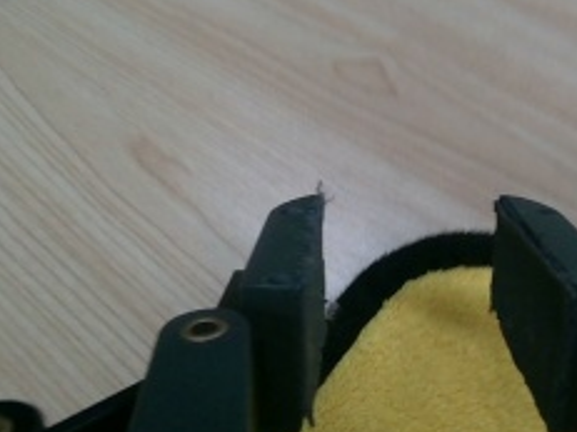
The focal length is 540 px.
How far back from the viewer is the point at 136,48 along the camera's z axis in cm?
18.2

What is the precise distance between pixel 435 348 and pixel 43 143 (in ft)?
0.417

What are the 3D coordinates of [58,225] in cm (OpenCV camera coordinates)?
(-6.1, 0.3, 15.7)

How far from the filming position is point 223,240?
0.146m

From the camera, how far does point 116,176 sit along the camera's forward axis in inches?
6.35

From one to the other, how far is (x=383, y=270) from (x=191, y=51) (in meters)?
0.096

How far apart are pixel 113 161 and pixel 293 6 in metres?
0.075

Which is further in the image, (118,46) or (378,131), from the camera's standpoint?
(118,46)

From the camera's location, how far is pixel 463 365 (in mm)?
120

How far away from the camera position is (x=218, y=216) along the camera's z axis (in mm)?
150

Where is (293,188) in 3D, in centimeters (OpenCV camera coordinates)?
(0.2, -0.7, 14.9)

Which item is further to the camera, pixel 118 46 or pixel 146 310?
pixel 118 46

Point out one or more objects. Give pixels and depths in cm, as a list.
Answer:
- yellow cloth [425, 405]: 11.8 cm

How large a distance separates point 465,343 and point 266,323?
2.63 inches

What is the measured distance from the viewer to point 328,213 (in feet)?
0.472

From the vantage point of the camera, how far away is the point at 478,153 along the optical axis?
0.469 ft

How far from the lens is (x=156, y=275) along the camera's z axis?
0.145 m

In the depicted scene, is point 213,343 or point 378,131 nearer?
point 213,343
